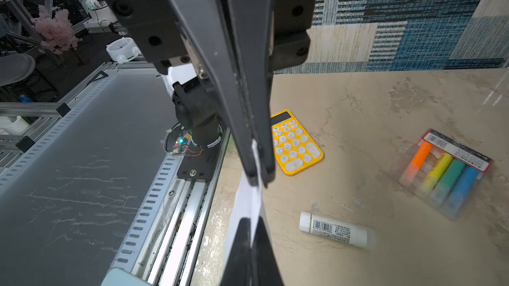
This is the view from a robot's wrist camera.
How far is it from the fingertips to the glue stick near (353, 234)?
26.1 cm

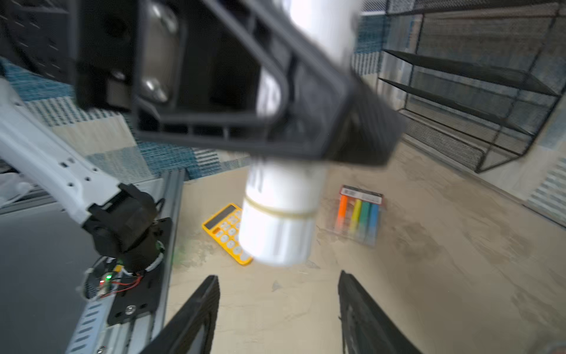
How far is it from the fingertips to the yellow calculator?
34.9 cm

